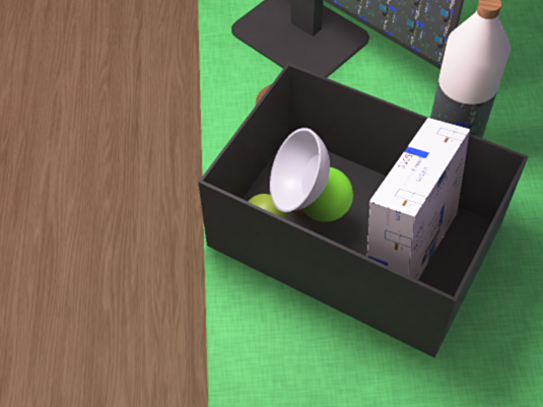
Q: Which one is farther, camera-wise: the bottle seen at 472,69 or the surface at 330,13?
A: The surface at 330,13.
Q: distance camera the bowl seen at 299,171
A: 1.21m.
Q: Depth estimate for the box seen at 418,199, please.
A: 1.09m.
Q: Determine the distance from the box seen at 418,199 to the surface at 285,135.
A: 0.38m.
